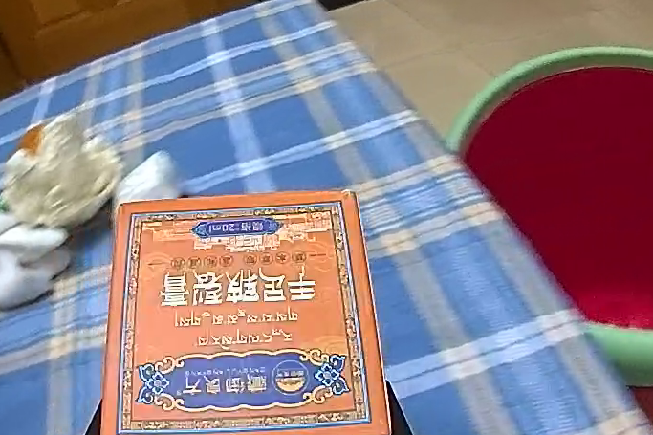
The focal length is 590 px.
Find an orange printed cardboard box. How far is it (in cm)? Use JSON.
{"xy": [245, 374], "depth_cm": 8.8}
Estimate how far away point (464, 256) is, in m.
0.226
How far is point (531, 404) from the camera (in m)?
0.172
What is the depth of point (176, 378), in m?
0.088
